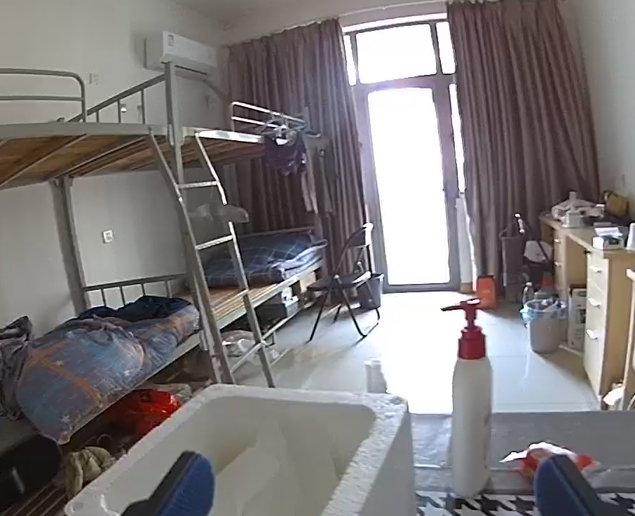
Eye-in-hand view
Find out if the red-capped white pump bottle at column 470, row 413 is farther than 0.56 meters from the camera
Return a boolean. False
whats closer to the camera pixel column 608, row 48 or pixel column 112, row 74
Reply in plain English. Pixel column 608, row 48, by the look of it.
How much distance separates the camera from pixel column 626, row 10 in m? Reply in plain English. Roughly 1.85 meters from the viewpoint.
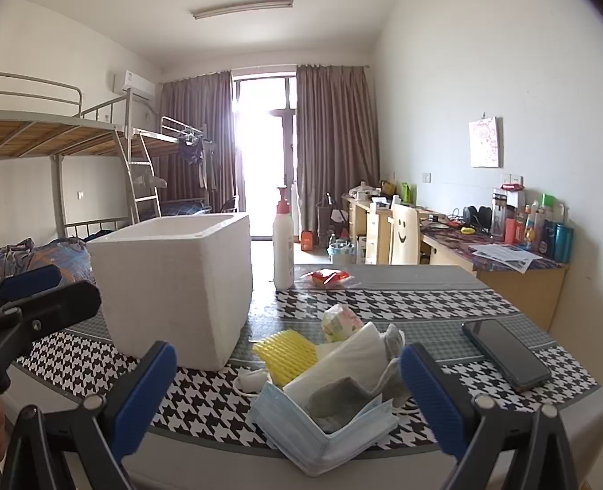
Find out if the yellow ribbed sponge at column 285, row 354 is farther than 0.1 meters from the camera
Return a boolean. True
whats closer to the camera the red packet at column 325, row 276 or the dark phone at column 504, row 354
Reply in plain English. The dark phone, by the look of it.
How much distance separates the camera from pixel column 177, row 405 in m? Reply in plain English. Roughly 0.23 meters from the viewpoint.
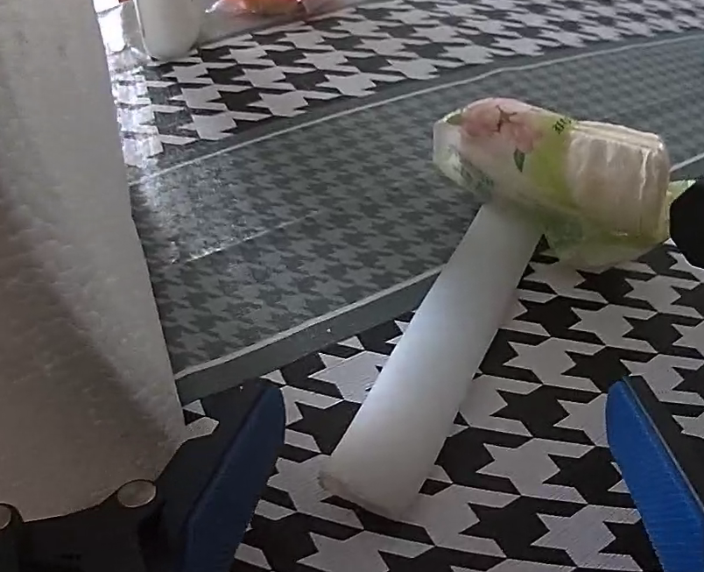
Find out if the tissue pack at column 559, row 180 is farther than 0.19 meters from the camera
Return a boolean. False
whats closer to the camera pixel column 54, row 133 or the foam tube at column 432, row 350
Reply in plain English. Pixel column 54, row 133, by the look of it.
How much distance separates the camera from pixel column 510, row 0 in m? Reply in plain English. Roughly 0.34 meters from the viewpoint.
